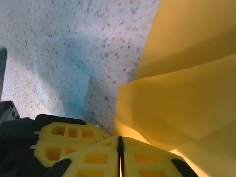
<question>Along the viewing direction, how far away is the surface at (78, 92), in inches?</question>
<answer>About 5.6 in</answer>
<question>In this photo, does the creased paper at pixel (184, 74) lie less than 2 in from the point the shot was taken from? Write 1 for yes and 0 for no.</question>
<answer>0</answer>
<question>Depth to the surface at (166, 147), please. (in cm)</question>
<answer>About 9.5 cm</answer>
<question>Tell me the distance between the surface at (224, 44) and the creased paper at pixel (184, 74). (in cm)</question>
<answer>About 2.1 cm</answer>
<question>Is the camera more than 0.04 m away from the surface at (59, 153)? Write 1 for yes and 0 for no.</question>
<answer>1</answer>
